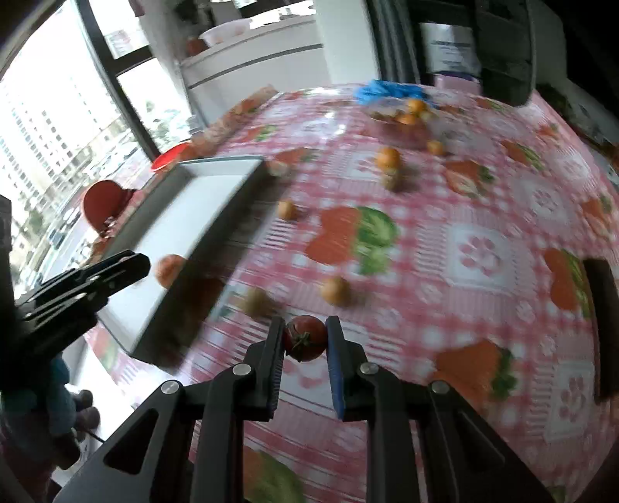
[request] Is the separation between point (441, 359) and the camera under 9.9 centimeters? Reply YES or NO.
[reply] NO.
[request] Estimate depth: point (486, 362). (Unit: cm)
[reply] It's roughly 11.4 centimeters from the lens.
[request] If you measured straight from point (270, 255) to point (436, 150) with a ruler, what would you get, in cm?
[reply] Roughly 23.1 centimeters.
